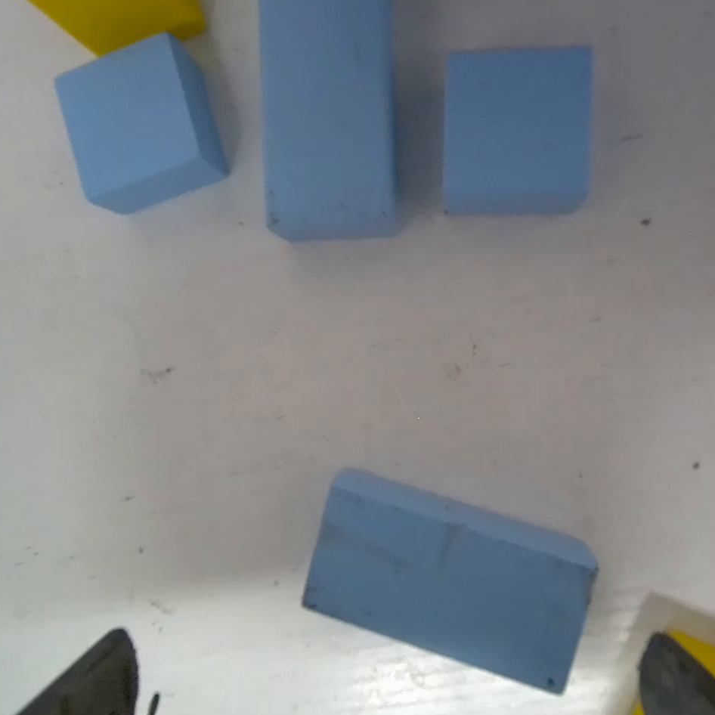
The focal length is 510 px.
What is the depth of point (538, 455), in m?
0.123
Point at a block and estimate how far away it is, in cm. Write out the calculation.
Position in the image: (431, 571)
Edge pixels: (318, 538), (583, 621)
Size in the image = sqrt((583 - 318)^2 + (621 - 538)^2) = 278 px
Physical size ≈ 6.0 cm
Depth = focal length * physical size / size in the image = 510 * 6.0 / 278 = 11.0 cm
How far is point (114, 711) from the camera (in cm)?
8.7
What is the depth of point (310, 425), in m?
0.130
